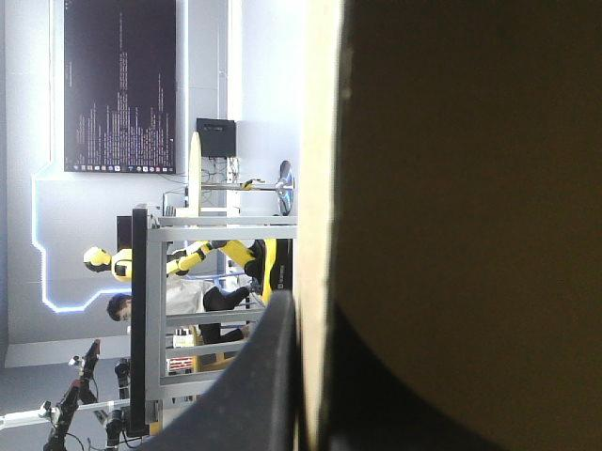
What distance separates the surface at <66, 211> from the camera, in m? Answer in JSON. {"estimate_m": 3.10}
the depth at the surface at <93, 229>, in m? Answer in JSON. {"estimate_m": 3.13}
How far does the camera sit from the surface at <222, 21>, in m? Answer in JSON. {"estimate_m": 3.61}
